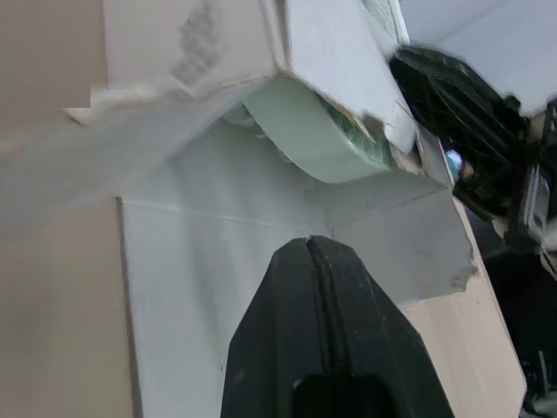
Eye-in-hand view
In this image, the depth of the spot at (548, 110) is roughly 19 cm.
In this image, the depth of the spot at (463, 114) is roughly 18 cm.
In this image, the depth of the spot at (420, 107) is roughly 19 cm.
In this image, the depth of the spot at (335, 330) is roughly 6 cm.
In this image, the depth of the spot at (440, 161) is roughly 19 cm.
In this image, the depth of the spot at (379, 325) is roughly 6 cm.
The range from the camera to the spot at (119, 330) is 15 cm.
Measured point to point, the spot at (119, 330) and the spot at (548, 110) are 21 cm apart.
